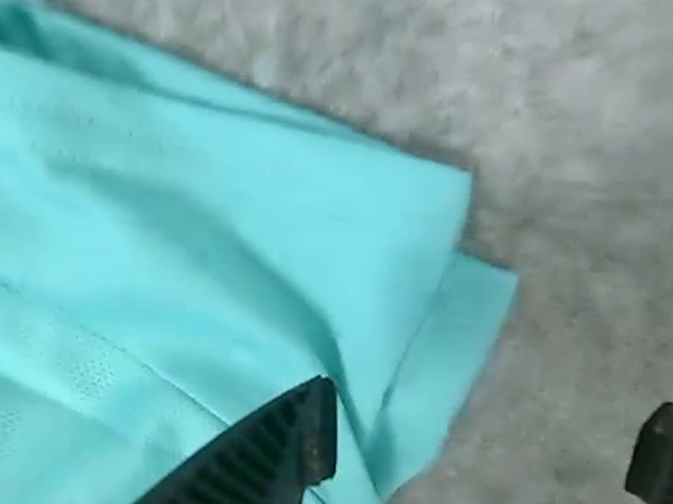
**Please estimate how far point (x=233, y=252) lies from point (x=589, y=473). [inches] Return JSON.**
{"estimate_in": 4.5}

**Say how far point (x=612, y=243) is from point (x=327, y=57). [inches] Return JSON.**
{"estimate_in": 3.2}

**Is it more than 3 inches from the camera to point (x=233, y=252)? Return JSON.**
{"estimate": true}

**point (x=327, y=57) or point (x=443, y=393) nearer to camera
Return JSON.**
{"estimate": "point (x=327, y=57)"}

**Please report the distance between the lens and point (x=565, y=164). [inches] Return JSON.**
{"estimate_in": 6.1}

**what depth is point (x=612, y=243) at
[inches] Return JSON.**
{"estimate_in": 6.4}

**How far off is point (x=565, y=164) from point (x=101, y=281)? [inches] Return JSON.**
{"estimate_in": 4.4}

